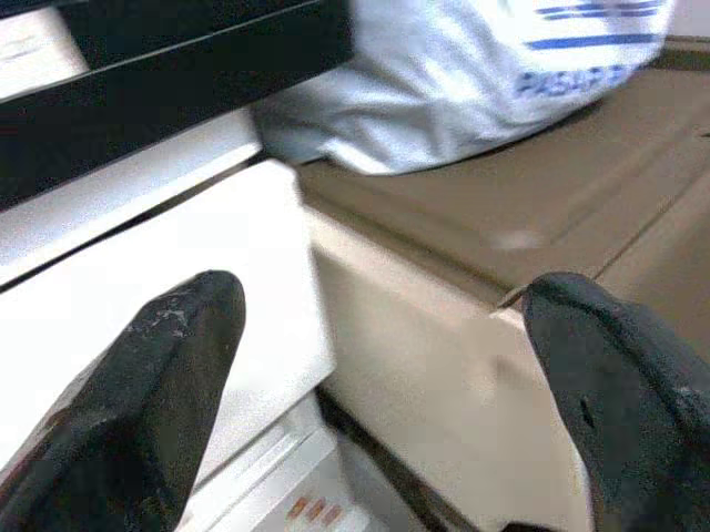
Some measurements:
Q: What's the camera depth reading for point [290, 227]? Tell me briefly.
A: Looks like 24.2 centimetres.
Q: Which one is more distant from the lens: point [57, 70] or point [575, 284]? Answer in a sentence.
A: Point [57, 70] is more distant.
Q: Tell me the distance between the camera and point [568, 387]. Answer in a sentence.
A: That's 8.3 centimetres.
Q: Point [581, 361] — depth? Answer in a sentence.
A: Point [581, 361] sits about 7.8 centimetres away.
Q: depth of point [344, 448]
Answer in a sentence.
A: It's about 43.4 centimetres away.
Q: I want to know how far point [18, 93] is from the camera. Answer in a sentence.
A: I'd say 14.7 centimetres.
Q: what is distance between point [581, 361] and point [568, 387]
Tell me briefly.
A: Approximately 0.8 centimetres.
